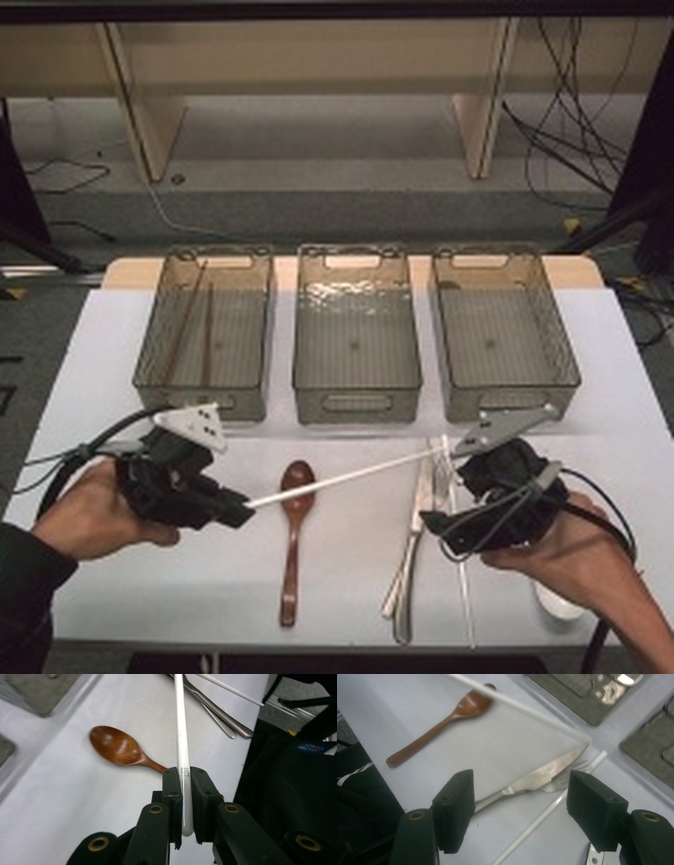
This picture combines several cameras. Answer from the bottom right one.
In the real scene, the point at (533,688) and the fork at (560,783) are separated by 156 mm, point to point.
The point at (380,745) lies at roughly 244 mm from the camera.
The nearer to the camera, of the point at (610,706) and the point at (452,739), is the point at (610,706).
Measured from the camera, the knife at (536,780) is 208 mm away.
